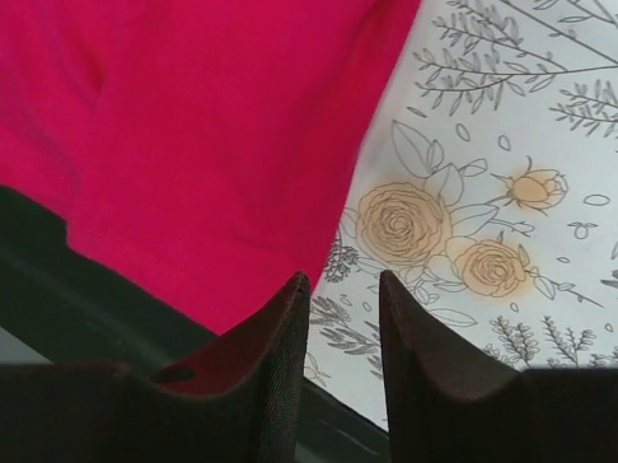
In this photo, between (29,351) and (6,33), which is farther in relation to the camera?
(29,351)

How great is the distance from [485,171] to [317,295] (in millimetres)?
100

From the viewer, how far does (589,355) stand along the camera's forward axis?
0.20 metres

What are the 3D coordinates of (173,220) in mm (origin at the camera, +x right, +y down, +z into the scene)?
(-63, -5, 239)

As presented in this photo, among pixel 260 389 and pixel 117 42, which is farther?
pixel 117 42

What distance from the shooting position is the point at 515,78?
0.17m

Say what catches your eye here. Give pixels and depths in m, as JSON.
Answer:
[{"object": "shirt", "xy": [196, 73], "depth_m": 0.203}]

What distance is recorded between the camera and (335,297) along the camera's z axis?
9.34 inches

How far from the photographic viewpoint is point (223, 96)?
0.670 ft

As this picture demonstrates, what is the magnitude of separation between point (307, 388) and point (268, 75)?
0.17 m

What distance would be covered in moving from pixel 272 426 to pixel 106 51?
18.8 cm

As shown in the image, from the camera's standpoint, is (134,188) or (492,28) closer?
(492,28)

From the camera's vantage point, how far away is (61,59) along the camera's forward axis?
0.22 metres

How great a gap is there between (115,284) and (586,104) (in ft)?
0.82

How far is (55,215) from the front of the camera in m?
0.28

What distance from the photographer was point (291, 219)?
0.22 meters

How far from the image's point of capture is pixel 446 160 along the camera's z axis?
0.19 metres

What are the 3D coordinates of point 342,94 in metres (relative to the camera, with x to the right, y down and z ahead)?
(0.013, -0.051, 0.184)
